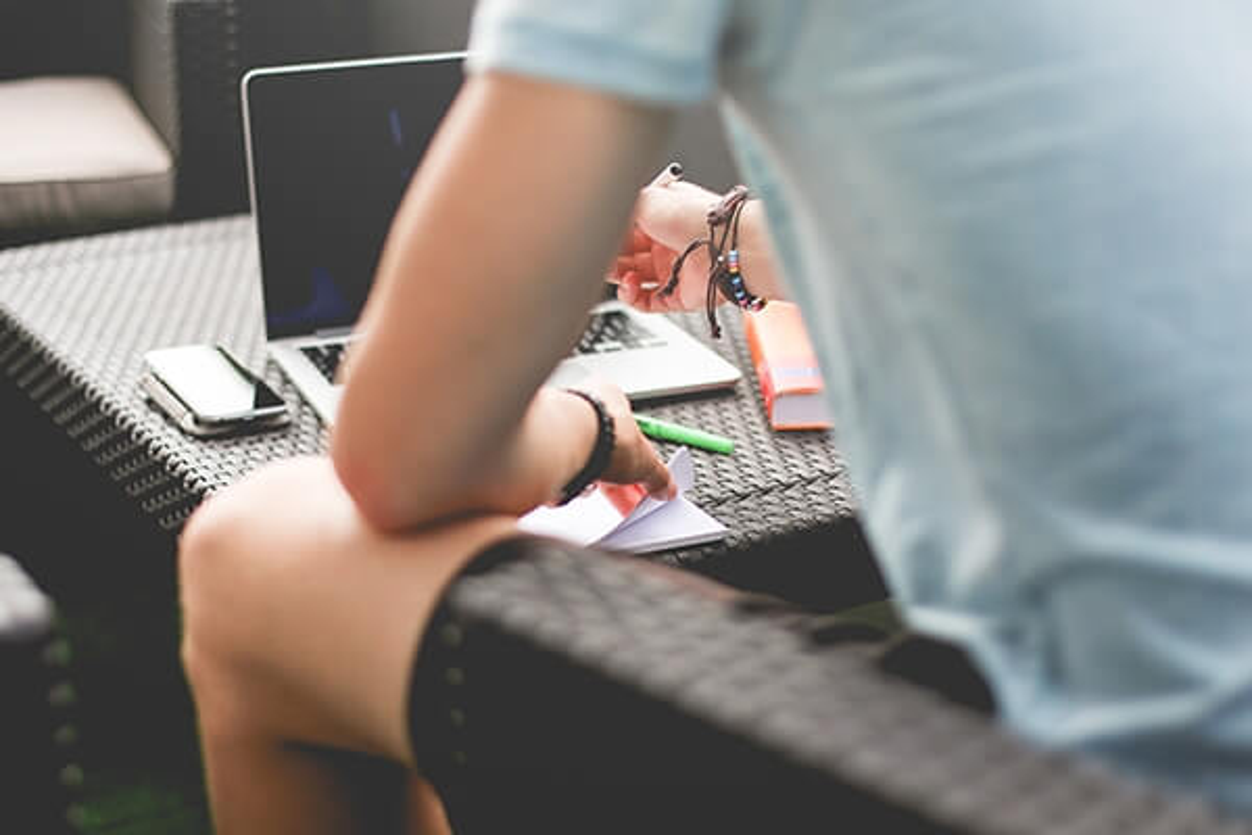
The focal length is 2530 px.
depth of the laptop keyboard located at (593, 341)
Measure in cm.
I'd say 171.4 cm.
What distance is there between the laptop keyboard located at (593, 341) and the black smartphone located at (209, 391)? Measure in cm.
About 27.9 cm.
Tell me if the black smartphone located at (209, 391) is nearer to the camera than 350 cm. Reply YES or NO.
YES
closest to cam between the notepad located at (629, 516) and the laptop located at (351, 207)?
The notepad is closer to the camera.
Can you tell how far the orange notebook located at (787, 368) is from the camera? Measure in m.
Approximately 1.599 m.
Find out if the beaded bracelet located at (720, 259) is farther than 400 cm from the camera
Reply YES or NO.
NO
